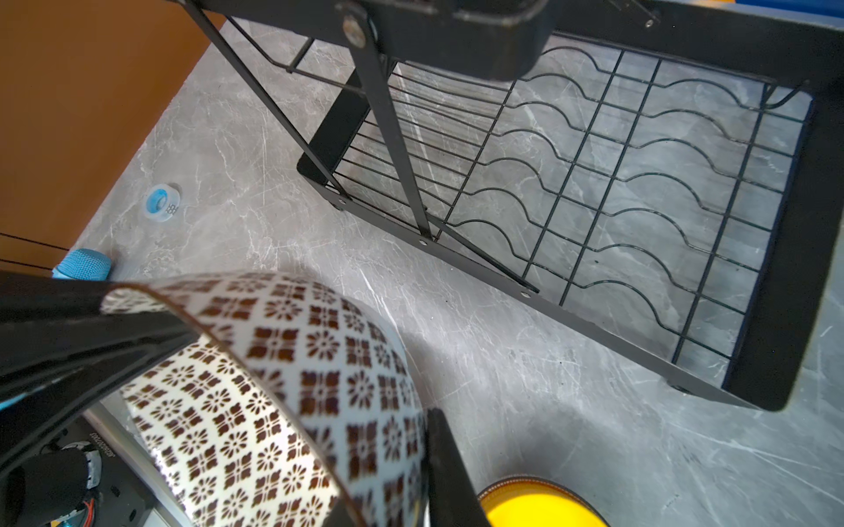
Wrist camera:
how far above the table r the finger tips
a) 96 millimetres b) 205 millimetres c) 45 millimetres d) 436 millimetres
b)
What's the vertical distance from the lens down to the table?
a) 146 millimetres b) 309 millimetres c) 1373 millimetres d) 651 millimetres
b)
